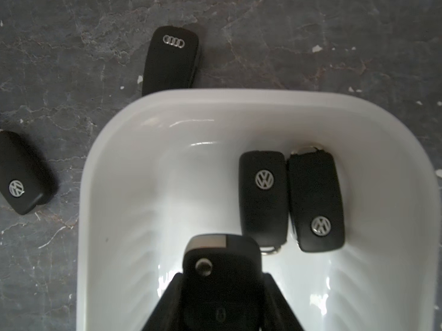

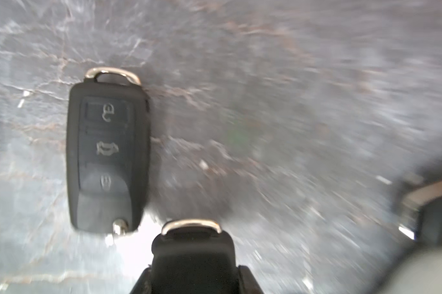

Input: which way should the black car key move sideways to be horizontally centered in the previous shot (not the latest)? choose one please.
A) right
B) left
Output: B
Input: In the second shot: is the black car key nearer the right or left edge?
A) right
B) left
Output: B
